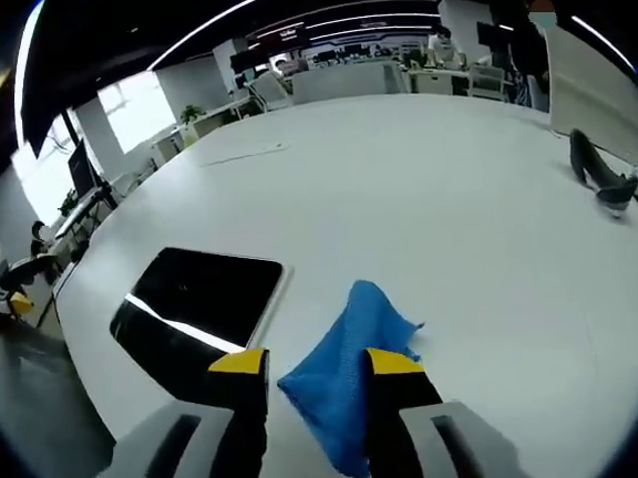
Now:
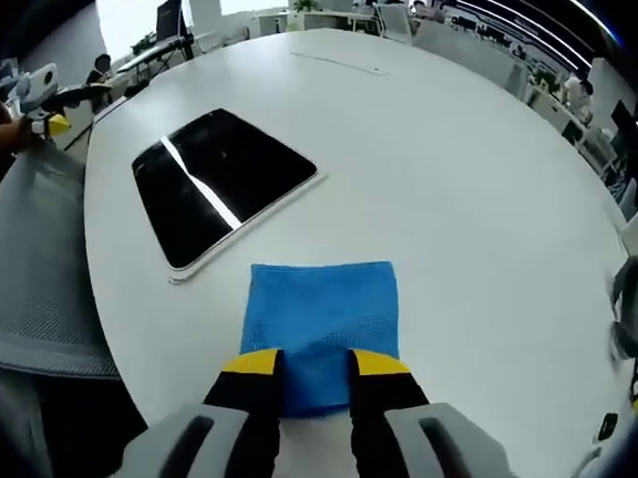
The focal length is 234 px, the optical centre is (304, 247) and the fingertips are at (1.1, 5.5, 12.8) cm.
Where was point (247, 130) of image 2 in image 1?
[196, 256]
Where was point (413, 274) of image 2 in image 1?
[410, 294]
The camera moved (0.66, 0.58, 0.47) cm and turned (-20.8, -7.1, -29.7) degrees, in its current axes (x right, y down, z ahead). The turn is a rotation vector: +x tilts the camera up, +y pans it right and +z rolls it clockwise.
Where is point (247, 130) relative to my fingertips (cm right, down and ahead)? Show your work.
Same point in image 1: (196, 256)
Lens distortion: too large to triangulate
Depth ≈ 25.2 cm
Right of the camera ≈ -6.9 cm
Down from the camera ≈ -14.2 cm
Offset = (right, down, depth) - fingertips = (-6.9, -14.2, 25.2) - (1.1, 5.5, 12.8) = (-8.0, -19.7, 12.4) cm
Between the fingers? no
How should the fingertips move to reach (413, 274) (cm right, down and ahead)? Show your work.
Same point in image 1: (410, 294)
Lens distortion: too large to triangulate
Depth ≈ 16.3 cm
Right of the camera ≈ 8.3 cm
Down from the camera ≈ 2.1 cm
Offset = (right, down, depth) - fingertips = (8.3, 2.1, 16.3) - (1.1, 5.5, 12.8) = (7.2, -3.4, 3.5) cm
Between the fingers? no
